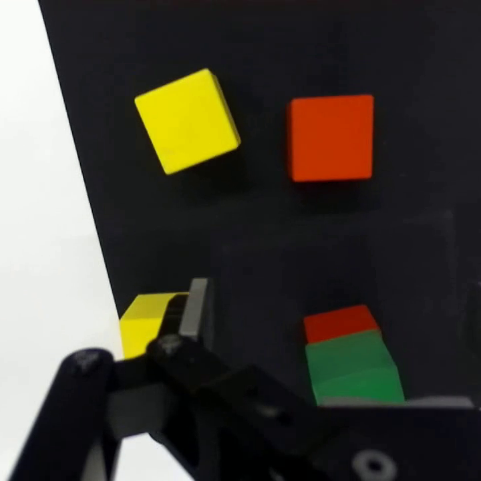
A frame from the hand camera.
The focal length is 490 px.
If the yellow cube at (183,109) is going to bump into the red block at (331,325) by moving sideways, it has to move which way in the picture, left or right? right
To slide the yellow block at (141,318) to the nearest side edge of the photo, which way should it move, right or left? left
Which way would you flick the yellow cube at (183,109), left or right from the camera's view, to shrink its gap to the red block at (331,325)? right
If a level laser beam moves downward across the image from its top, which of the yellow block at (141,318) or the yellow cube at (183,109) does it cross first? the yellow cube
